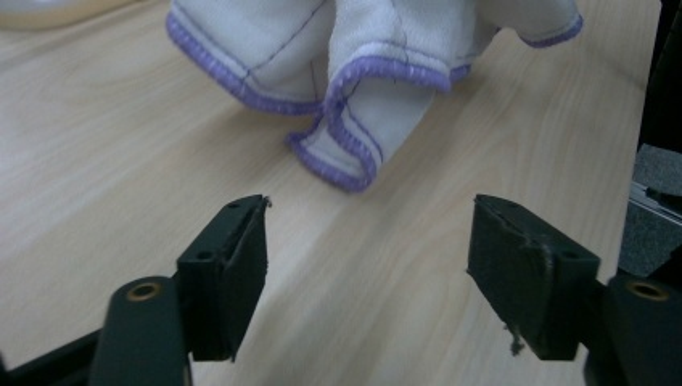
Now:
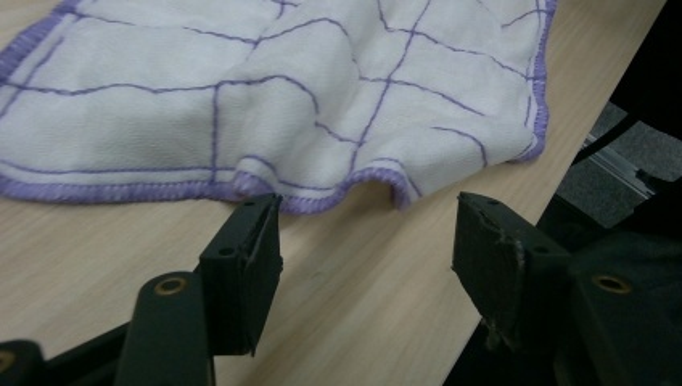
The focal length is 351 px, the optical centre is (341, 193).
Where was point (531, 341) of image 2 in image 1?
on the gripper
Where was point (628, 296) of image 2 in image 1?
on the gripper
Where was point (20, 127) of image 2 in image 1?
out of view
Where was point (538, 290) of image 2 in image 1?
on the gripper
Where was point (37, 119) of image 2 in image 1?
out of view
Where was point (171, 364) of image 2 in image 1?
on the gripper
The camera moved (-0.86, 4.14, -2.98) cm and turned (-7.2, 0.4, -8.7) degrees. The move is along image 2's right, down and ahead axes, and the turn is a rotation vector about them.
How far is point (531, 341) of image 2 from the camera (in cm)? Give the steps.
In image 1: it moves with the camera, so can't triangulate
Estimated depth ≈ 7.0 cm
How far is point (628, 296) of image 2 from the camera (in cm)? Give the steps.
In image 1: it moves with the camera, so can't triangulate
Estimated depth ≈ 5.9 cm
